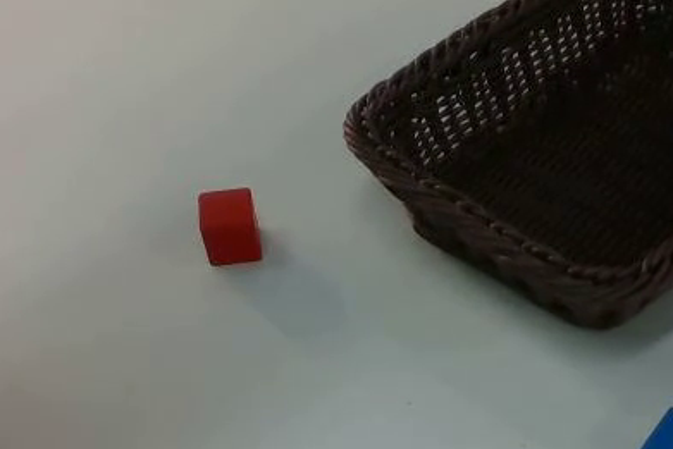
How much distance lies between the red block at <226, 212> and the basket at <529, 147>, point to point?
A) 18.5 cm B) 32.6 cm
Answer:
A)
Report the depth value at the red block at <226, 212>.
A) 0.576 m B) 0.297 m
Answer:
A)
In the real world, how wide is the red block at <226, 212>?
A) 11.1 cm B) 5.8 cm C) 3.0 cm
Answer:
C)
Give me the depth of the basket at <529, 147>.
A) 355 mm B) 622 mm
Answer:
B)
